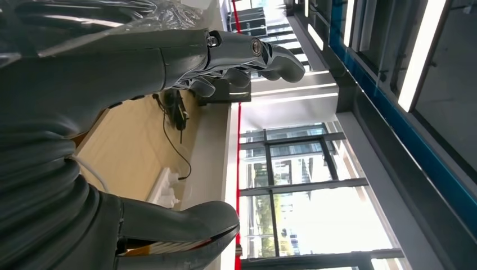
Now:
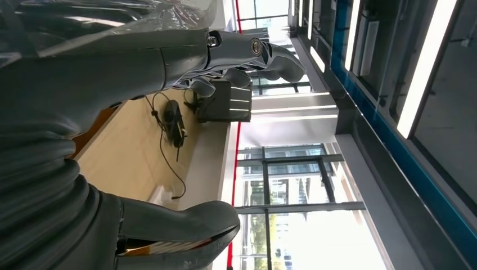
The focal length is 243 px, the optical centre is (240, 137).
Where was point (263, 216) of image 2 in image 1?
[268, 198]
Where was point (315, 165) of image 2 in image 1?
[317, 144]
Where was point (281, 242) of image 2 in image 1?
[287, 222]
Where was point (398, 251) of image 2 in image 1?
[401, 223]
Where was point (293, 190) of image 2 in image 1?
[296, 171]
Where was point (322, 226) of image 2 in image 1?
[325, 204]
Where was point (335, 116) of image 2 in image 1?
[335, 94]
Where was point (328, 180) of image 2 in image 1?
[330, 158]
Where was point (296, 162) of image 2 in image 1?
[298, 142]
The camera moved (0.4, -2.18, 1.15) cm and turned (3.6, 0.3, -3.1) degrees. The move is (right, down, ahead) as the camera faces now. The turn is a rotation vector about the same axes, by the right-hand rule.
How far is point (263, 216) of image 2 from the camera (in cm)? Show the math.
In image 1: (268, 198)
Lens distortion: small
Without the rotation = (268, 198) rotated by (-3.6, -0.3, 3.1) degrees = (263, 216)
Parallax in x = 263 - 263 = 0 px, too small to triangulate
Estimated depth ≈ 380.8 cm
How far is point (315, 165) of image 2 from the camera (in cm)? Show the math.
In image 1: (317, 144)
Lens distortion: small
Without the rotation = (317, 144) rotated by (-3.6, -0.3, 3.1) degrees = (315, 163)
Parallax in y = 163 - 165 = -2 px, too small to triangulate
Estimated depth ≈ 434.4 cm
